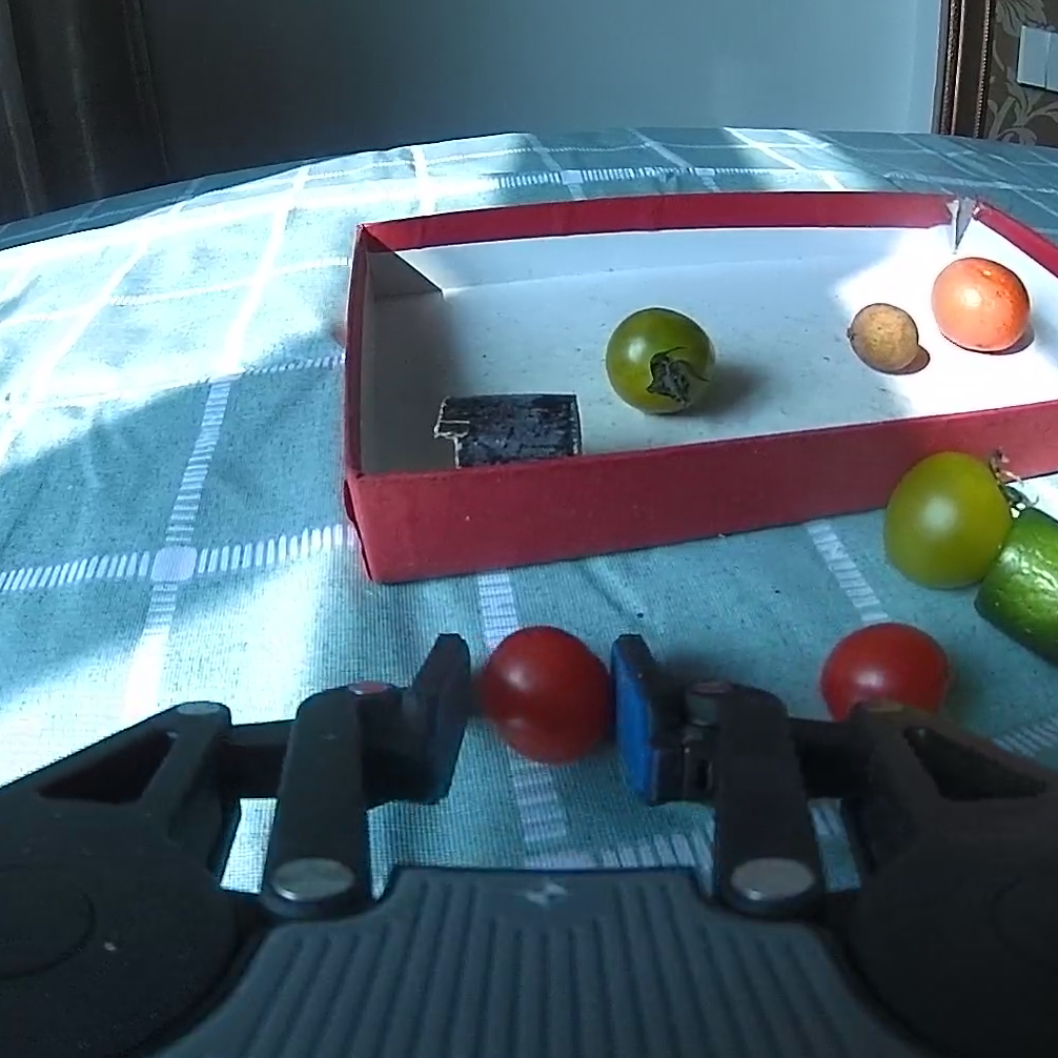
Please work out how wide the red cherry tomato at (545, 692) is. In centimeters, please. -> about 2.7 centimeters
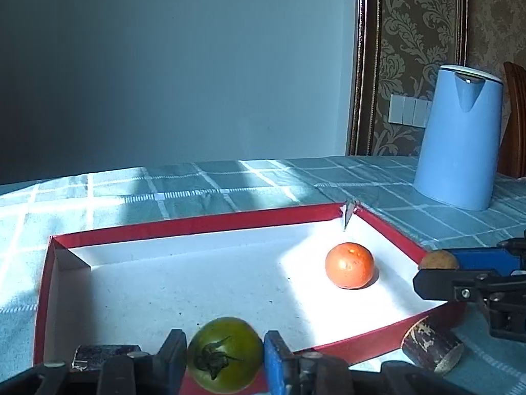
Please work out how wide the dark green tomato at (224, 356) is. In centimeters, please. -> about 3.1 centimeters
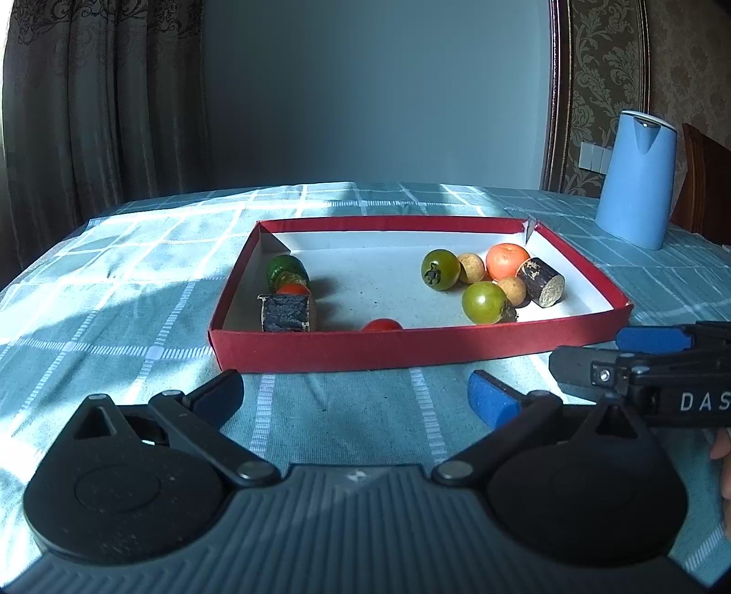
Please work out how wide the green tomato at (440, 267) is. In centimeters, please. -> about 3.2 centimeters
